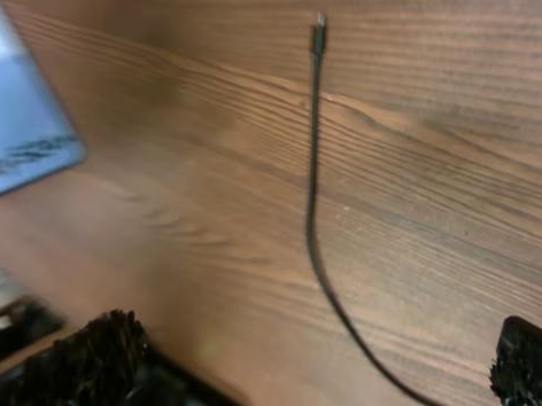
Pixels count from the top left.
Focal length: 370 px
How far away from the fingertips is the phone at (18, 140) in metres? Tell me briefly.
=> 0.173 m, roughly.
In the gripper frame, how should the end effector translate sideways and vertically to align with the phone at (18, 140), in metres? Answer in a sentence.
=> The gripper should go 0.143 m left and 0.024 m up.
